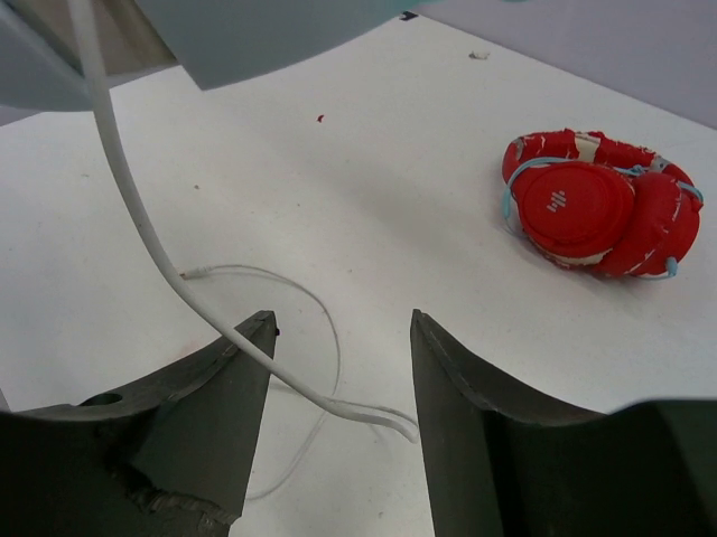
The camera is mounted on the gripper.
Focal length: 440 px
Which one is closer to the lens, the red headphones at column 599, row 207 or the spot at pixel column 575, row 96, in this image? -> red headphones at column 599, row 207
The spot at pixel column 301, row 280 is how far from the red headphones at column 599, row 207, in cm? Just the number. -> 23.2
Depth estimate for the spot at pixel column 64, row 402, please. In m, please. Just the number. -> 0.290
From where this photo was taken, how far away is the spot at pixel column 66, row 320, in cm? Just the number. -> 33.1
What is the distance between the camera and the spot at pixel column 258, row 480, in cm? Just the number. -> 26.0
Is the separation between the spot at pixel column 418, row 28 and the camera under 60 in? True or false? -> True
